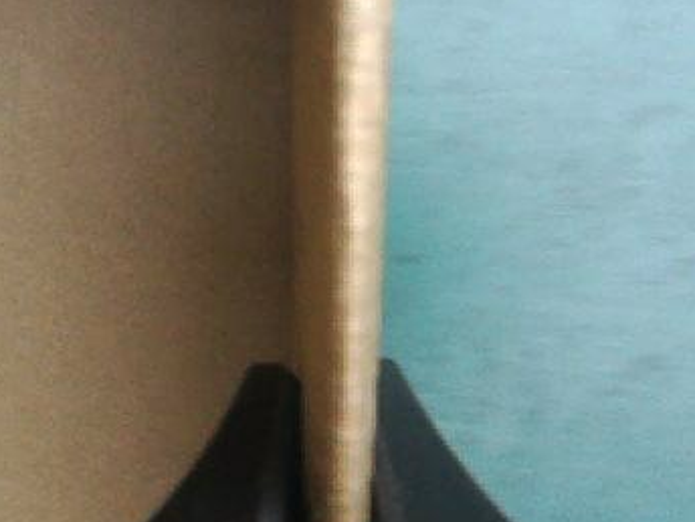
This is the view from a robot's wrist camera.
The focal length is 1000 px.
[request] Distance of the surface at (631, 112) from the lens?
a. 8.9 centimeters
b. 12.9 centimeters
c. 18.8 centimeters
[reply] c
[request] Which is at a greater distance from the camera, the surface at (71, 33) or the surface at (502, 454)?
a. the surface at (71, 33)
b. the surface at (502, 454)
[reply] b
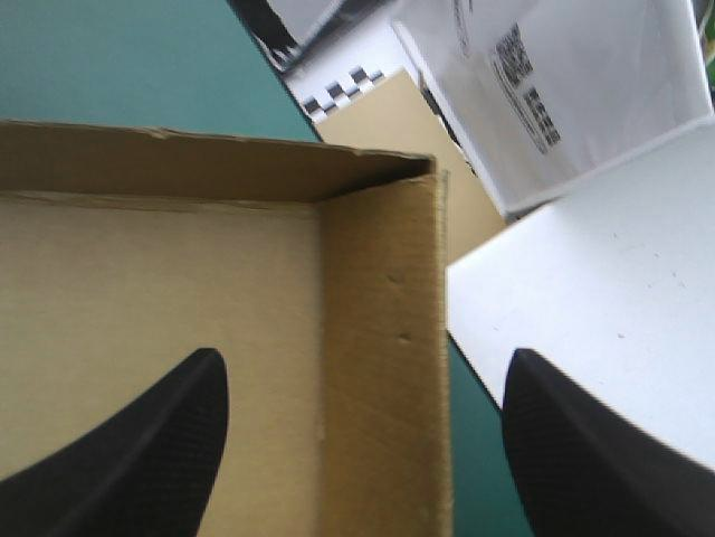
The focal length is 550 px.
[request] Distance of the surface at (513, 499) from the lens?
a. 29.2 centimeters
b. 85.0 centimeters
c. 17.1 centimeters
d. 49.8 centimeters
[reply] a
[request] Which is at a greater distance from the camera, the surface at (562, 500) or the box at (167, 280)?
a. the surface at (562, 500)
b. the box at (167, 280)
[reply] b
